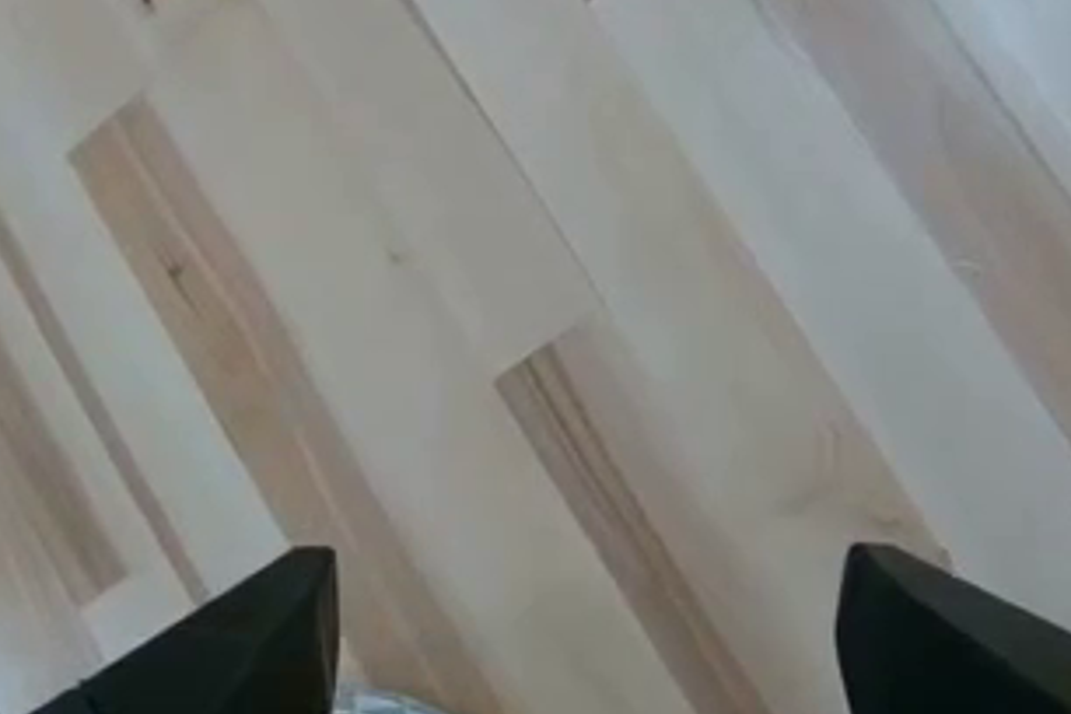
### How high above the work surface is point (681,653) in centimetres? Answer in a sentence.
Point (681,653) is 0.0 centimeters above the work surface.

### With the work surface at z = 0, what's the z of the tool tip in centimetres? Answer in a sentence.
The fingertips are 23.6 centimeters off the work surface.

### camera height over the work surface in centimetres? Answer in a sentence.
The lens's height over the work surface is 34.2 centimeters.

